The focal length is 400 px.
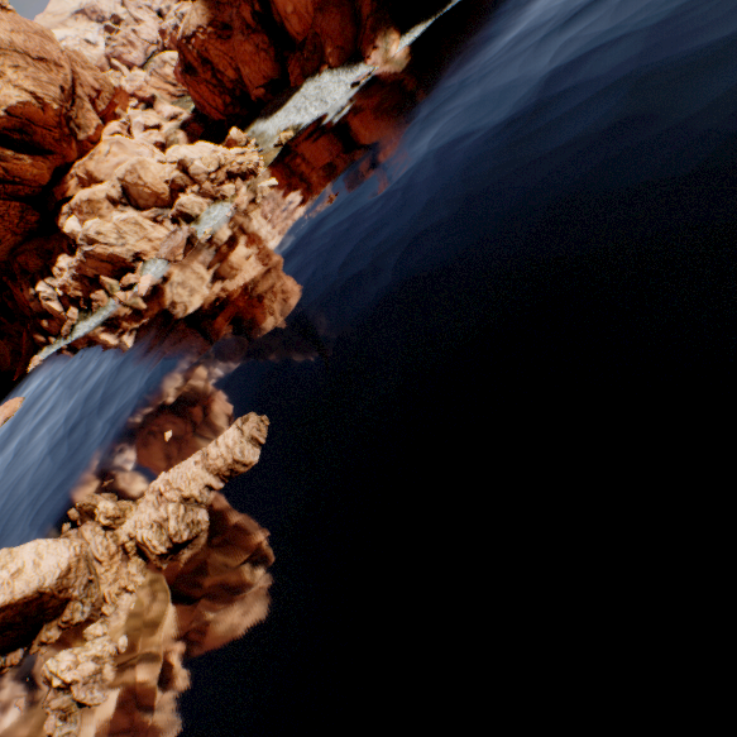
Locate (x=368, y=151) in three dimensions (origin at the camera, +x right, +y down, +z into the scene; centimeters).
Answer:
(3, -1391, 2549)

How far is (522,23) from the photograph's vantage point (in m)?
23.0

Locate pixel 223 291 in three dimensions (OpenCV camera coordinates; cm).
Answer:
(-908, -488, 2560)

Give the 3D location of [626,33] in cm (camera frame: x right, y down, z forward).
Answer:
(1021, -1327, 1533)

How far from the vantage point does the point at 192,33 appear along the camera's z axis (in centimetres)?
5637

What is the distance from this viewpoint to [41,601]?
13705mm

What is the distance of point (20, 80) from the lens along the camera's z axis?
4084 centimetres

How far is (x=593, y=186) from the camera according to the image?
11.4 meters

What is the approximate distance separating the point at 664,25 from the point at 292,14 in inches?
1954

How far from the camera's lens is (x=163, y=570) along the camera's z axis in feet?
41.4

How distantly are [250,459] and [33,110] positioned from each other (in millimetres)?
50617

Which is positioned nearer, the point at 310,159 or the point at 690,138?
the point at 690,138

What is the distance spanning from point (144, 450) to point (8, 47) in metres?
51.4

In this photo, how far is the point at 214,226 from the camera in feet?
129

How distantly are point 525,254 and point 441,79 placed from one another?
21104mm

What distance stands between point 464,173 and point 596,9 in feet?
37.4

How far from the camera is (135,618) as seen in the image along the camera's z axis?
39.6 ft

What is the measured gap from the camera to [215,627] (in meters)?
10.1

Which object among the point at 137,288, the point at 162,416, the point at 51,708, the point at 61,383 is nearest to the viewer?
the point at 51,708

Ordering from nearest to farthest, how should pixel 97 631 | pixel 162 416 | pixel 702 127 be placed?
pixel 702 127
pixel 97 631
pixel 162 416

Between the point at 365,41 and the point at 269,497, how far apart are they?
158ft

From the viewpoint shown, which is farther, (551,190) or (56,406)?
(56,406)

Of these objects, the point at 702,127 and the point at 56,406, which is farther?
the point at 56,406
